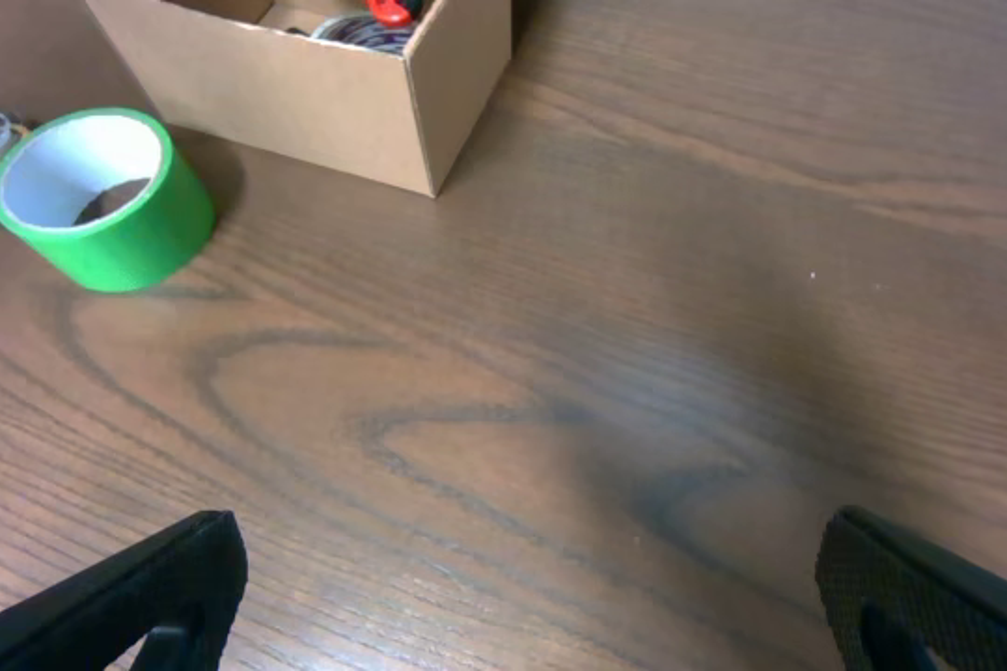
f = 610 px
From the image, the width of the green roll is estimated at 9.8 cm.
The distance from the camera to the green roll comes out to 33.9 cm.
